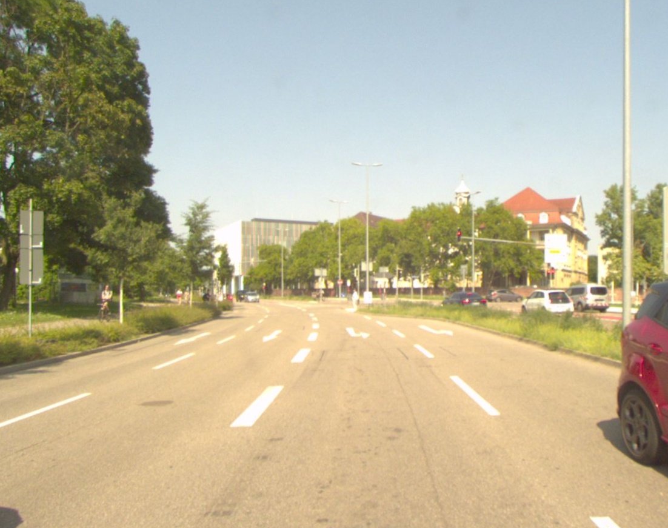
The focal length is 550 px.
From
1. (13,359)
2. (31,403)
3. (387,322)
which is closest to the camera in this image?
(31,403)

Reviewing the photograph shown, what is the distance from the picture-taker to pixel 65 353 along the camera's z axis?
15.4m

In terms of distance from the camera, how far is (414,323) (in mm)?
25390

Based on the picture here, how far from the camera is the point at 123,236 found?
67.8 feet

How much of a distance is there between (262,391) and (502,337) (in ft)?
32.8

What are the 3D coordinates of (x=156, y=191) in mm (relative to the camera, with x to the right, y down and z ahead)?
(-10744, -4307, 35232)

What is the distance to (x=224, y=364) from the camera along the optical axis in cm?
1351

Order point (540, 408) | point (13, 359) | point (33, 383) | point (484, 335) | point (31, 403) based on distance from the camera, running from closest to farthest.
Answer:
point (540, 408) < point (31, 403) < point (33, 383) < point (13, 359) < point (484, 335)

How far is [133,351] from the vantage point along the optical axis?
17.2m

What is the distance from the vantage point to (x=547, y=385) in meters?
8.76

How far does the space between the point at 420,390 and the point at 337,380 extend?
1.98 metres

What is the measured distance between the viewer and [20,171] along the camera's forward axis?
27.1 m

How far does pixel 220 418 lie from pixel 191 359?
24.5 ft

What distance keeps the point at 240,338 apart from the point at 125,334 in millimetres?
3953

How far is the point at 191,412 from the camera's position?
8.02 m

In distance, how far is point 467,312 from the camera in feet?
81.0

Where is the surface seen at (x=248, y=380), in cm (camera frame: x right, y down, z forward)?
(-162, 229, 1081)

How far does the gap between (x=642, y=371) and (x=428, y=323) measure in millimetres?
21414

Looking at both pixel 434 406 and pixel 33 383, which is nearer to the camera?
pixel 434 406

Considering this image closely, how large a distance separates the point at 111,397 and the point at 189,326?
57.2 feet

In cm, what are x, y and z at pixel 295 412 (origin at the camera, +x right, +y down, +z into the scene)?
(-52, 211, 774)

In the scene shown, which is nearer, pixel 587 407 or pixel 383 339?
pixel 587 407

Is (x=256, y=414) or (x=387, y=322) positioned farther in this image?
(x=387, y=322)
